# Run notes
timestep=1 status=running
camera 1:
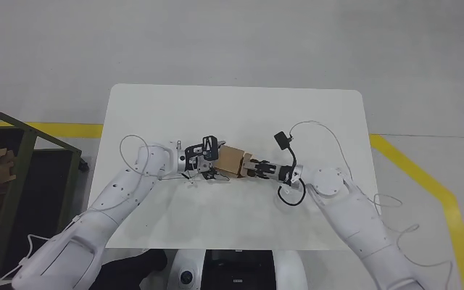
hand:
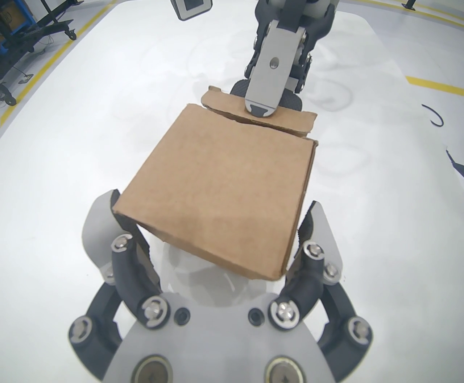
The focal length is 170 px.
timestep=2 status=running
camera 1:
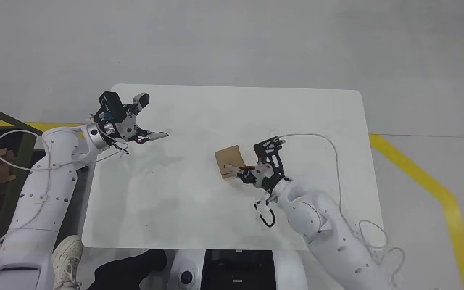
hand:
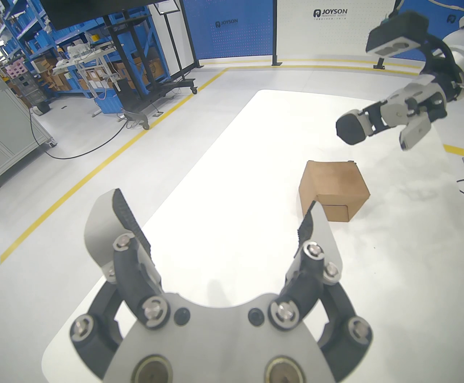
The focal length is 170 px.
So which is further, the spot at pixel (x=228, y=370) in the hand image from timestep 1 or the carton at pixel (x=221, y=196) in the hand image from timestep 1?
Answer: The carton at pixel (x=221, y=196) in the hand image from timestep 1.
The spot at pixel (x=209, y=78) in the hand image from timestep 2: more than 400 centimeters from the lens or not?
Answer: No.
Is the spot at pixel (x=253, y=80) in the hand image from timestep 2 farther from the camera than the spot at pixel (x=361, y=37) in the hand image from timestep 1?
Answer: Yes.
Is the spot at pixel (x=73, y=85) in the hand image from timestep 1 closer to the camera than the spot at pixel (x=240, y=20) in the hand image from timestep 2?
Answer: Yes.
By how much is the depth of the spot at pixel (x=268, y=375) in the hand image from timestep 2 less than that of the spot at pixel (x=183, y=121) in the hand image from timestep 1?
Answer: 6.5 centimeters.
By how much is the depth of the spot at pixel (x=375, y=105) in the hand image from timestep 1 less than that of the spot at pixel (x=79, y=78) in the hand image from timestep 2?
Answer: 276.3 centimeters.
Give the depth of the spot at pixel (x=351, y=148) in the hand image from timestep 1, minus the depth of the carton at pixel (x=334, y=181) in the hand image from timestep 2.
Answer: -8.8 centimeters.
